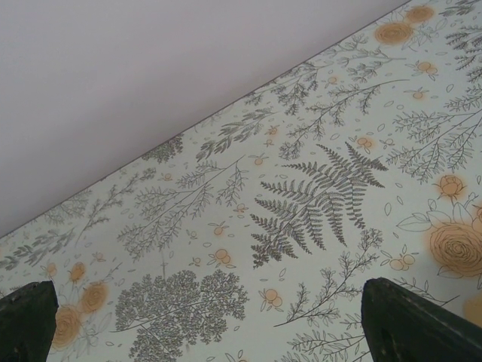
Along the gripper's pointing direction, how far is the fingertip plane from the floral cloth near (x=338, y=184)?
a) 10 cm
b) 21 cm
c) 47 cm
d) 4 cm
b
In this picture, the floral cloth is left of the gripper or right?
a) right
b) left
a
